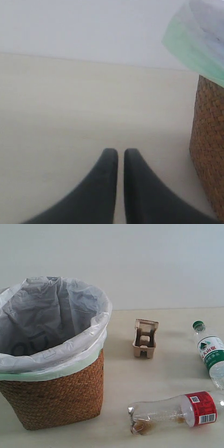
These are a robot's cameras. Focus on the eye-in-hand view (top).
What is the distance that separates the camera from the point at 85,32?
62.9cm

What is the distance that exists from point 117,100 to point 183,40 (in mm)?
289

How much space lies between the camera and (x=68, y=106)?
49.7cm

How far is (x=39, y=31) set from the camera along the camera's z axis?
64.2 centimetres

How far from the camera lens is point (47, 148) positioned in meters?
0.404

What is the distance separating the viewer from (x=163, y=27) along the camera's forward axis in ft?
1.987

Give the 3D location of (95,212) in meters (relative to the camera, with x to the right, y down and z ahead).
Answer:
(-0.004, 0.025, 0.068)

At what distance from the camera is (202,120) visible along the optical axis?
31.1 centimetres

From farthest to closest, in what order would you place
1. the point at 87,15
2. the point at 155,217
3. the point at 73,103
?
the point at 87,15 > the point at 73,103 > the point at 155,217

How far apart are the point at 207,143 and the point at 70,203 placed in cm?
25.8

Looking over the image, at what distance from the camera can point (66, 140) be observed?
0.419m

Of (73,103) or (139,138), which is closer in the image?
(139,138)

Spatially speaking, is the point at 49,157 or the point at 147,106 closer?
the point at 49,157

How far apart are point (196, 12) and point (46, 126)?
306 mm

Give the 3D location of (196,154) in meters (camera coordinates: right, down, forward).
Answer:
(0.112, 0.056, 0.350)

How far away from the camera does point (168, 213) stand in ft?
0.220

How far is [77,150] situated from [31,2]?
38.9 centimetres

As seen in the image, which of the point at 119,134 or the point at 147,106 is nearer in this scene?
the point at 119,134

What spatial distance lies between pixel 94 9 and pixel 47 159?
36.9 cm

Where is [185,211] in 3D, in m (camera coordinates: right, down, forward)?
(0.019, 0.026, 0.069)

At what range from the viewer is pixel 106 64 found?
26.10 inches

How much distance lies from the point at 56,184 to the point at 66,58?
399 millimetres

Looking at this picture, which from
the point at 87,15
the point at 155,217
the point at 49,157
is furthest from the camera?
the point at 87,15
